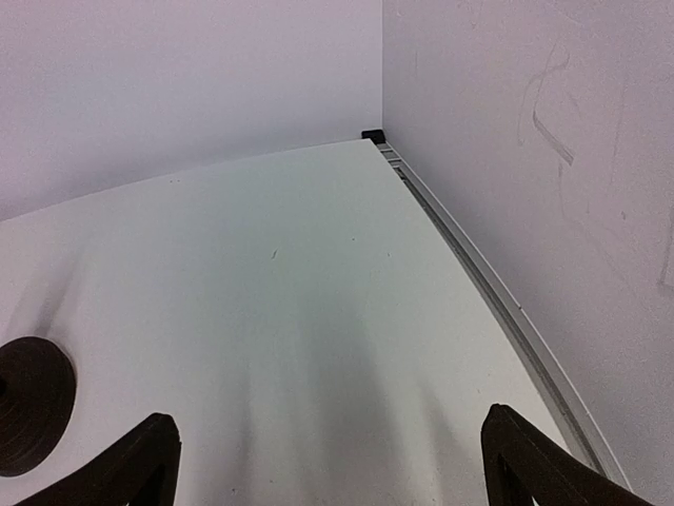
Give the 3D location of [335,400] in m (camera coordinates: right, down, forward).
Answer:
(0.003, 0.081, 0.189)

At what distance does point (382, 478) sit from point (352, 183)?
0.278 m

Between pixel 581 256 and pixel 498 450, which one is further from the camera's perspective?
pixel 581 256

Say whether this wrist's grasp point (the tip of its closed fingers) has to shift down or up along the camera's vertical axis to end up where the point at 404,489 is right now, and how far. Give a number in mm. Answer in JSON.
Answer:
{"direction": "down", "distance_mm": 62}

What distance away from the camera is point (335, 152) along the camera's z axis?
425 mm

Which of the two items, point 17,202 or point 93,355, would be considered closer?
point 93,355

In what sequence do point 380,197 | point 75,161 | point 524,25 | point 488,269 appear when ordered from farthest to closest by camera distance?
point 75,161, point 380,197, point 488,269, point 524,25

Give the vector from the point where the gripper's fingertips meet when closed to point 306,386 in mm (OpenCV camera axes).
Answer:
(-12, 23, 104)

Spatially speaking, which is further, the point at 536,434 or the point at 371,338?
the point at 371,338

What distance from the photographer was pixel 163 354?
0.710ft

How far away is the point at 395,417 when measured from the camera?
0.178 meters

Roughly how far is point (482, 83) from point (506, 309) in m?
0.171

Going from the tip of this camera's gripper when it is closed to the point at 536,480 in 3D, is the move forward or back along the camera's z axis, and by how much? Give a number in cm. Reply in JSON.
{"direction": "back", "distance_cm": 3.1}

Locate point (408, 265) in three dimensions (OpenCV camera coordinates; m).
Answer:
(0.059, 0.008, 0.268)

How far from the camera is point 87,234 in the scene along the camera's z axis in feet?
1.092

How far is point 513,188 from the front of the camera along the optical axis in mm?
236

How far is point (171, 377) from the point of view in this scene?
0.203 m

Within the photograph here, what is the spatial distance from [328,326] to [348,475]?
0.098 metres

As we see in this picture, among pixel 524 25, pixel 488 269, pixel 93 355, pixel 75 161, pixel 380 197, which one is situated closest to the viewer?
pixel 524 25

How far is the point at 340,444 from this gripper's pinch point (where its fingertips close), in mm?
88

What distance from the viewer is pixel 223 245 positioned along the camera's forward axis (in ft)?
0.986

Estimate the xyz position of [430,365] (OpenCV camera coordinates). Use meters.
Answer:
(0.059, 0.066, 0.201)

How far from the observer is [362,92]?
449mm

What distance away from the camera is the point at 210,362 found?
0.212 metres

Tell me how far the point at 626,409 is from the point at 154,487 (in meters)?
0.230

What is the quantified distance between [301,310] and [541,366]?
0.542 ft

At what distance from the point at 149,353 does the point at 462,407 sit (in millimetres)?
199
